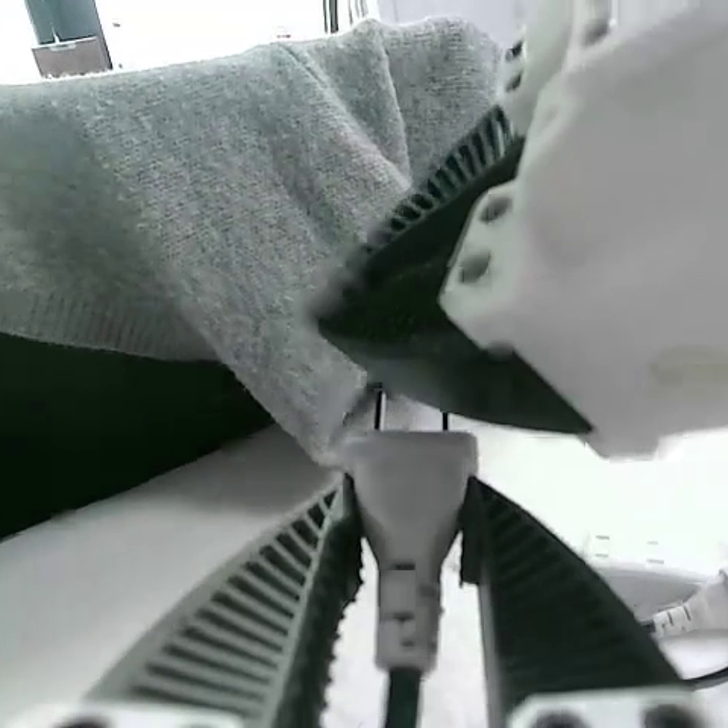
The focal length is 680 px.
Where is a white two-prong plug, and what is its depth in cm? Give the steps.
Position in the image: (410, 463)
Edges: (412, 433), (412, 669)
Size in pixels = 669 - 433 = 236 px
Real size ~ 4.3 cm
Distance from the camera = focal length * real size / size in pixels = 680 * 4.3 / 236 = 12.4 cm
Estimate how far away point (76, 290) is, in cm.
35.5
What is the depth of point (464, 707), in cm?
26.8
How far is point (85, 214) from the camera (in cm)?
33.8
